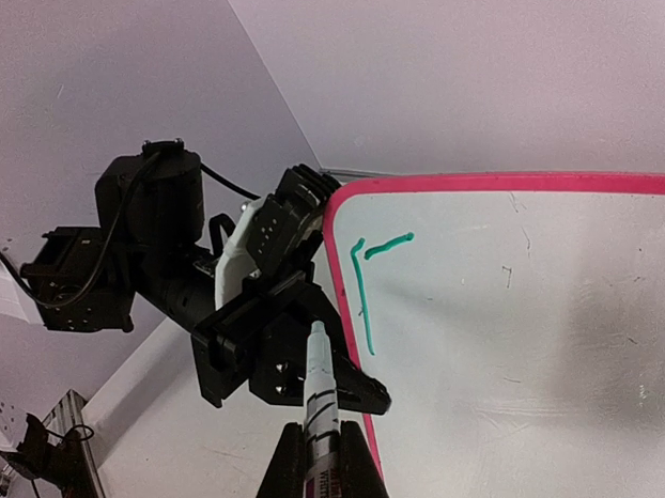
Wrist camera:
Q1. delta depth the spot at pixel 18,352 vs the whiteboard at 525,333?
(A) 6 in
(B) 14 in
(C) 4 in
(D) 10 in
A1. B

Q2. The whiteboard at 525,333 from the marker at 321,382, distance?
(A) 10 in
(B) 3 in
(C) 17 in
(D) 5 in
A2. B

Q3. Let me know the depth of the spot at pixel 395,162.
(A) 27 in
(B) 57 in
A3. A

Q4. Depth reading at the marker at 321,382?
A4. 4 in.

